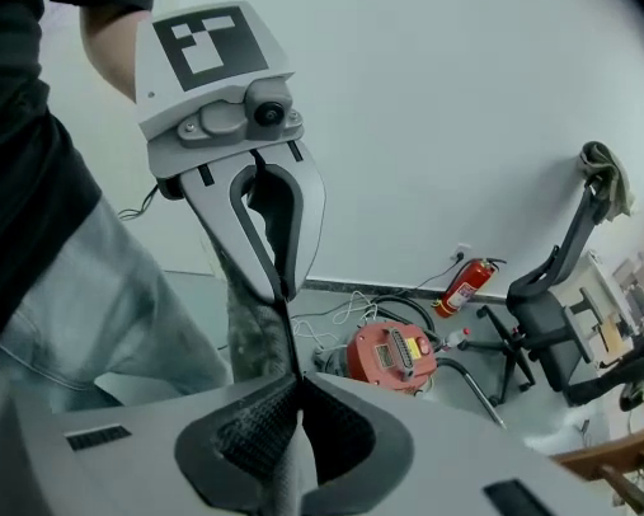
pixel 141,219 z distance from camera: 836mm.
pixel 408,244 z distance from camera: 926mm.
pixel 192,280 z distance from camera: 1112mm.
pixel 254,158 z distance from camera: 127mm.
pixel 210,174 z distance from camera: 106mm.
pixel 308,170 z distance from camera: 143mm.
